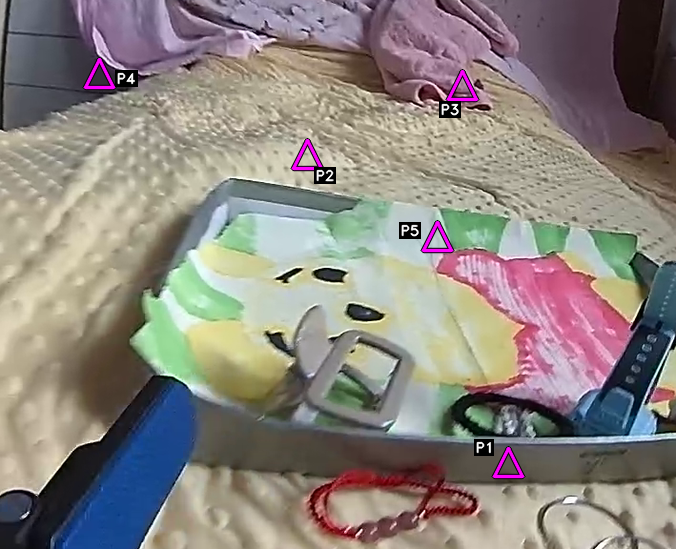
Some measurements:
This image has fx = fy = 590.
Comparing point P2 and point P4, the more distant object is point P4.
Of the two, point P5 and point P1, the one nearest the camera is point P1.
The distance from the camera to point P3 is 110.8 centimeters.
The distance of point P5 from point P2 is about 20.2 centimeters.
